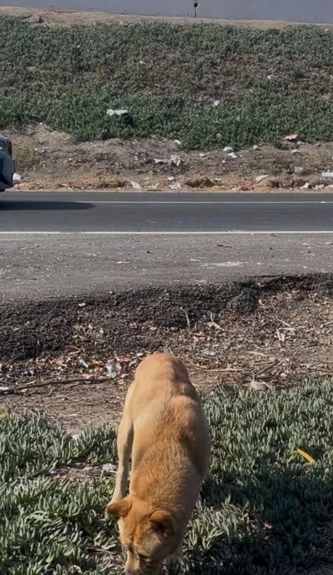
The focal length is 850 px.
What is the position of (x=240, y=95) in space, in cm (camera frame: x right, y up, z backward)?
(234, 607, -2750)

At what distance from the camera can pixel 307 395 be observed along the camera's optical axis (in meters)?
6.22

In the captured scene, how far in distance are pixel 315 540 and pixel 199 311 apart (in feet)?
14.1

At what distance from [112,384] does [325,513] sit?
2.66m

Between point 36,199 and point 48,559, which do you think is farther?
point 36,199

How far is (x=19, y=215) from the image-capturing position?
13.4 m

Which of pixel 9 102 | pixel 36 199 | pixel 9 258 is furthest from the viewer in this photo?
pixel 9 102

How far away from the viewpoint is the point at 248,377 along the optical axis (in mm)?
6960

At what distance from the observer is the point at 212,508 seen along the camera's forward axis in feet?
14.7

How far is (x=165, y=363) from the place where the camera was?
186 inches

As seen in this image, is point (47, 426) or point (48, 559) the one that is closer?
point (48, 559)

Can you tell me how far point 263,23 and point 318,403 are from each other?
34.0m

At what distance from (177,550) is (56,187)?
52.6 ft

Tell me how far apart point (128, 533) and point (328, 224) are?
1071cm

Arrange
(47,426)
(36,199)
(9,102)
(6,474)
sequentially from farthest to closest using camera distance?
(9,102), (36,199), (47,426), (6,474)

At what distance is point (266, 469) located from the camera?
4.86m

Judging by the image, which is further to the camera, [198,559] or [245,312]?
[245,312]

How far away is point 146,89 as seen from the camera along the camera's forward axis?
89.8 ft

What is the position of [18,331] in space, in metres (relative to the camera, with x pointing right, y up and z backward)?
(-1.28, -0.38, -7.31)

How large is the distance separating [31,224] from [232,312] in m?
4.93

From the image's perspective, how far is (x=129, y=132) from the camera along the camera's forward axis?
74.8ft

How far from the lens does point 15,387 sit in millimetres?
6455

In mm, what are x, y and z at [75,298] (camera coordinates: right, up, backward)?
(-856, -104, -8022)
